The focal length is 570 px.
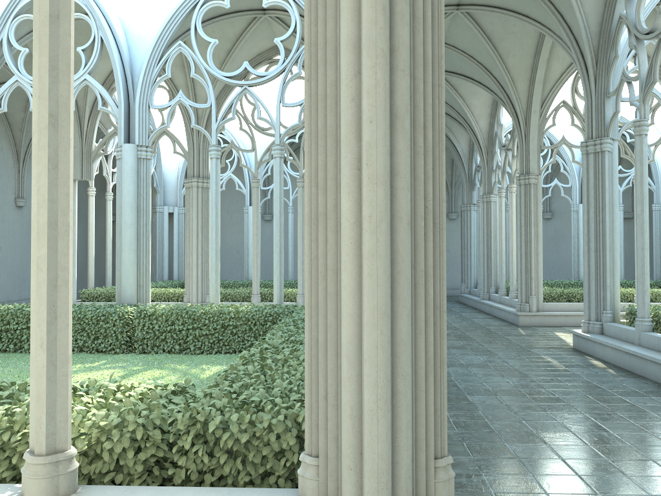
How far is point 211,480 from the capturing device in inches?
126

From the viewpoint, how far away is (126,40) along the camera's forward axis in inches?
480

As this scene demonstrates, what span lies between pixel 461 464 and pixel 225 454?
99.7 inches

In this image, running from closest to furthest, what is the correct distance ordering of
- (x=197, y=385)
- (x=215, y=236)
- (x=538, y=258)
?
(x=197, y=385)
(x=215, y=236)
(x=538, y=258)

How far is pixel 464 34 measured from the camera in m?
14.9

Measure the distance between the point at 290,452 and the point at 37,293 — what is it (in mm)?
1593

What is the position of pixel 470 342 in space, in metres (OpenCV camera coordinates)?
(3.00, 2.02, 12.23)

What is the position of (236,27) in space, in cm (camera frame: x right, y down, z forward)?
(-235, -552, 1434)

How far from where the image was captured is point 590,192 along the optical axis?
1101 cm

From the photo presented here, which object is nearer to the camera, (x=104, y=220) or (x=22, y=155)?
(x=22, y=155)

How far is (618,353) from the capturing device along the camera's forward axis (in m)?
9.47

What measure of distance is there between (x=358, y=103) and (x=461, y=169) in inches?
862

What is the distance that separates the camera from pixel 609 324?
413 inches

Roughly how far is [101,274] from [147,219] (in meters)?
18.2

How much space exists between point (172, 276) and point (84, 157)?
30.8 ft

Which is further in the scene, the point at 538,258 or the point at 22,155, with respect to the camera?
the point at 22,155

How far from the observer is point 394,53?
105 inches

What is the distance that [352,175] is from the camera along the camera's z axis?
2661mm

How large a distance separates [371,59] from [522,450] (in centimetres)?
417

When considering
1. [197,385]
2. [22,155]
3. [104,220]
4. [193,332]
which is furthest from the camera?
[104,220]

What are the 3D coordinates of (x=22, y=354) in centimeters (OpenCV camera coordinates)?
(-551, 191, 1025)

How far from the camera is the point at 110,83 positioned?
53.6 ft

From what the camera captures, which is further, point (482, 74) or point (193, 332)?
point (482, 74)
